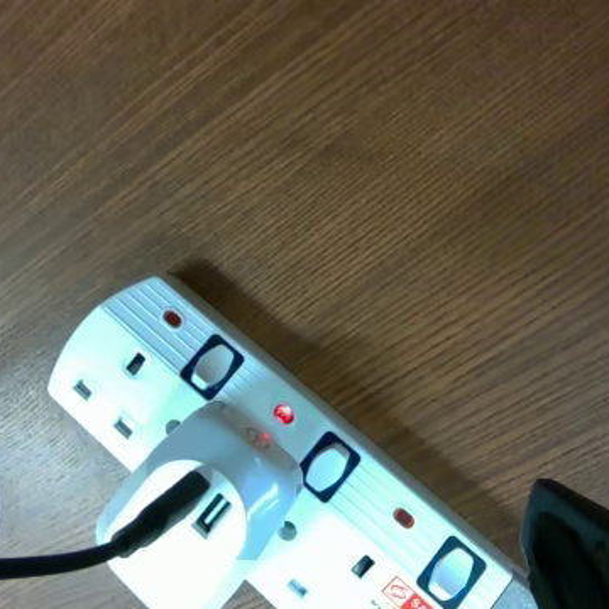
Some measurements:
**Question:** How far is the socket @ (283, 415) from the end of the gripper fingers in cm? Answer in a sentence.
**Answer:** The separation between the fingertips and the socket @ (283, 415) measures 10.3 cm.

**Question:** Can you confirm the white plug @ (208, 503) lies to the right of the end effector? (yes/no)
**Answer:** no

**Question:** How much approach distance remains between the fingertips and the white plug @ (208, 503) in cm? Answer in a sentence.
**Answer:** The approach depth from the fingertips to the white plug @ (208, 503) is about 5.3 cm.

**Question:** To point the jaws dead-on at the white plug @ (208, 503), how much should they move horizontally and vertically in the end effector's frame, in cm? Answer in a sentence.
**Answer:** The in-plane displacement from the gripper axis to the white plug @ (208, 503) amounts to 1.6 cm to the left and 5.2 cm down.

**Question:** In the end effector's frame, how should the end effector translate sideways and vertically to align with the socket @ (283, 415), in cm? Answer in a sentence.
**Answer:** Aligning the claw with the socket @ (283, 415) in gripper coordinates takes 0.8 cm to the right and 4.8 cm down.

